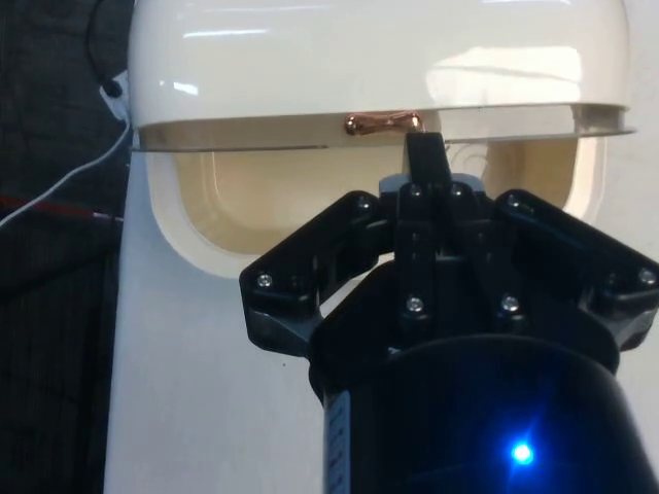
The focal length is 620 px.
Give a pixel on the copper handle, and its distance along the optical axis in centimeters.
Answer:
[383, 124], 35.2 centimeters

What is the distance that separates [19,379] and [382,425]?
5.118 feet

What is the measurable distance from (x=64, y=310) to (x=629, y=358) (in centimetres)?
120.8

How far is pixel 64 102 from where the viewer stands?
4.597ft

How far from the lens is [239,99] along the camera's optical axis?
1.151 ft

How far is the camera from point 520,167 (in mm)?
594

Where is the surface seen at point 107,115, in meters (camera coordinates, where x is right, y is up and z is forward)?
(-0.496, 0.316, 1.398)

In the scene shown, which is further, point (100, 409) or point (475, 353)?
point (100, 409)

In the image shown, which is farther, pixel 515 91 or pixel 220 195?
pixel 220 195

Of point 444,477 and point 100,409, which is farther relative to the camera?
point 100,409

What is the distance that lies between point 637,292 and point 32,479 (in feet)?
5.410

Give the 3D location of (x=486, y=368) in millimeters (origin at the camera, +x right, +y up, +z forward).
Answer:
(29, -21, 117)

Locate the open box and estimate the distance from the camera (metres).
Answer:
(310,196), 0.630 metres

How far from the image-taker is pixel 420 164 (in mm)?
199

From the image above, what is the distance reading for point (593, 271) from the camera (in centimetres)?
16.0

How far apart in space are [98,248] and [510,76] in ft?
3.232

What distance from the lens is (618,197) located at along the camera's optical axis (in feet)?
2.020

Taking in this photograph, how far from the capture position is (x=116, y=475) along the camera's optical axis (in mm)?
691

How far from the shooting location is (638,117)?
602 mm
